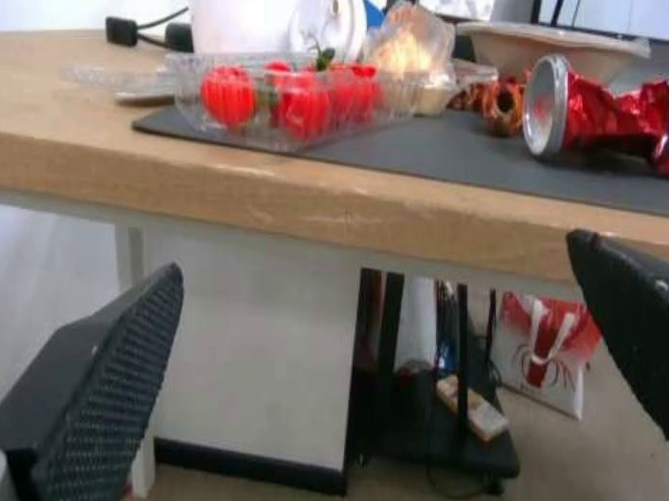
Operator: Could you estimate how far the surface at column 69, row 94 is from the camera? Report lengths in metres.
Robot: Its depth is about 0.305 metres.
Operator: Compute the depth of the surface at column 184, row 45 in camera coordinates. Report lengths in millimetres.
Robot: Roughly 594 millimetres from the viewpoint.
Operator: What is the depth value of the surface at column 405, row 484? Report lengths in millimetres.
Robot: Estimated at 1117 millimetres.
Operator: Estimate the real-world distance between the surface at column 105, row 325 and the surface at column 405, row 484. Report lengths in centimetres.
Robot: 112.6 centimetres
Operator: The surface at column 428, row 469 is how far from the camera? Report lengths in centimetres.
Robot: 115.8 centimetres or so.
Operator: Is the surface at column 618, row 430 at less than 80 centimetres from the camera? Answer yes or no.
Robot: No.
